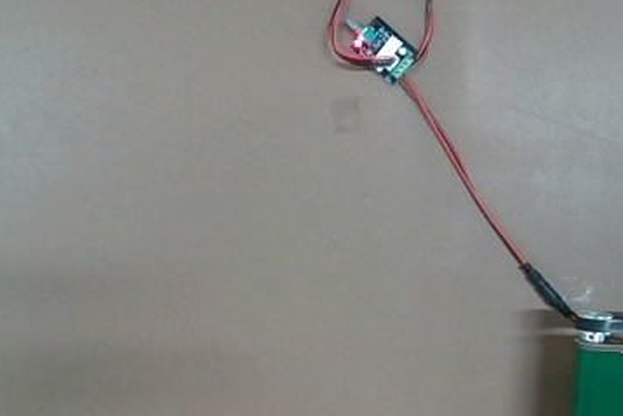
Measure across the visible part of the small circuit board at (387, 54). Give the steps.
Real span ≈ 5.2 cm
Edges: (360, 29), (406, 71)
Span in pixels = √((406 − 360)² + (71 − 29)²) = 62 px
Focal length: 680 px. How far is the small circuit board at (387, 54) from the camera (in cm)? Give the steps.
Depth = focal length × real span ÷ span in pixels = 680 × 5.2 ÷ 62 = 57.0 cm
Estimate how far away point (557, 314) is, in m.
0.587
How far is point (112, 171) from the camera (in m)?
0.581
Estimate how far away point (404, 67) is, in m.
0.561
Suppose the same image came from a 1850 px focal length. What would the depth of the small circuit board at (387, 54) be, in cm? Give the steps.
Depth = focal length × real span ÷ span in pixels = 1850 × 5.2 ÷ 62 = 155.2 cm
